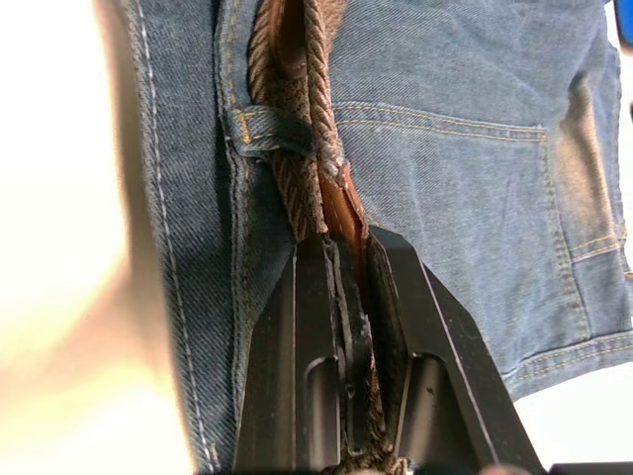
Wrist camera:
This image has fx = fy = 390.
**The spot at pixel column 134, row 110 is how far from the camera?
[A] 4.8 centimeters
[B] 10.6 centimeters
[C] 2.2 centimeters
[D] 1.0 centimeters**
[B]

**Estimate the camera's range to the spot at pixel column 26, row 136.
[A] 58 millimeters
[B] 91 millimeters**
[B]

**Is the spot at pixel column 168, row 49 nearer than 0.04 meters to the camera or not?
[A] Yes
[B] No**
[B]

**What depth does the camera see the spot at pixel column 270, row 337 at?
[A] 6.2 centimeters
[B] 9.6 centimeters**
[A]

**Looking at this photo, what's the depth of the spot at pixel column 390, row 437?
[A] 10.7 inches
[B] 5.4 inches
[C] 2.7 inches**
[C]

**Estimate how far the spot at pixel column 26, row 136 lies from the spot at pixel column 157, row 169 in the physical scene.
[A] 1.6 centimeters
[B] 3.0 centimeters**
[B]

